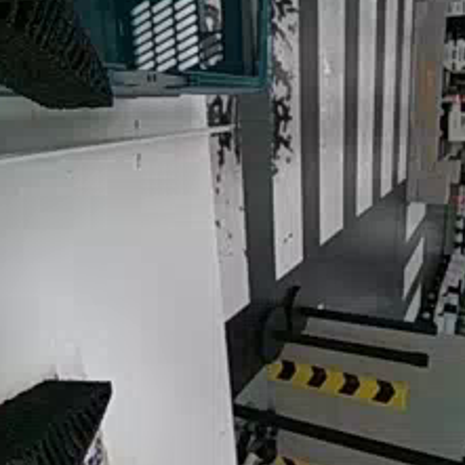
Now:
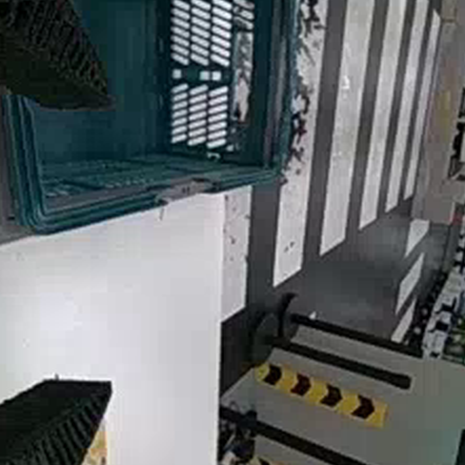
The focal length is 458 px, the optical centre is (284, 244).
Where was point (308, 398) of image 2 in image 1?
[325, 389]
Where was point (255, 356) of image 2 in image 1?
[266, 352]
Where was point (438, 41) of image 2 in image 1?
[413, 21]
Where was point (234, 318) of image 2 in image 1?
[239, 315]
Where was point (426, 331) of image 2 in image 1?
[435, 315]
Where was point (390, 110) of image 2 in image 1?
[373, 95]
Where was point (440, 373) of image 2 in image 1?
[457, 348]
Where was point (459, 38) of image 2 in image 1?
[434, 15]
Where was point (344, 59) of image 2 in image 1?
[321, 43]
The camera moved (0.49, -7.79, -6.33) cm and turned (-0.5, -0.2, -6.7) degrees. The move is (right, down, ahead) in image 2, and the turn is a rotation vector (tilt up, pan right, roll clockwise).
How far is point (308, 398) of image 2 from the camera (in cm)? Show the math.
Same point in image 1: (325, 389)
Lens distortion: small
With the camera's turn undone = (325, 389) rotated by (0.5, 0.2, 6.7) degrees = (310, 389)
Shift in y = 389 - 398 = -9 px, too small to triangulate
Depth by eye: about 258.6 cm
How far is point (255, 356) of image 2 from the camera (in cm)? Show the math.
Same point in image 1: (266, 352)
Lens distortion: small
With the camera's turn undone = (266, 352) rotated by (0.5, 0.2, 6.7) degrees = (255, 345)
Shift in y = 345 - 356 = -11 px
Pixels from centre = 345 - 244 = 101 px
Depth = (focal length * move down - pixels from centre * move ahead) / shift = (458 * (-7.79) - 101 * (-6.33)) / (-11) = (-3567.82 - (-639.33)) / (-11) = -2928.49 / (-11) = 266.2 cm
